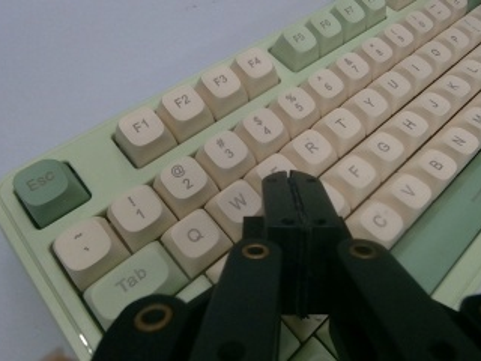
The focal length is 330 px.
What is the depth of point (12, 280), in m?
0.13
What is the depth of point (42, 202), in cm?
10.5
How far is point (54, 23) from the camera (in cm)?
21.4
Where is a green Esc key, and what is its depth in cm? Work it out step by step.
Position in the image: (51, 191)
Edge pixels: (34, 164), (65, 214)
Span in the image = √((65 − 34)² + (214 − 164)²) = 59 px
Physical span ≈ 1.9 cm
Distance = focal length × physical span / span in the image = 330 × 1.9 / 59 = 10.6 cm
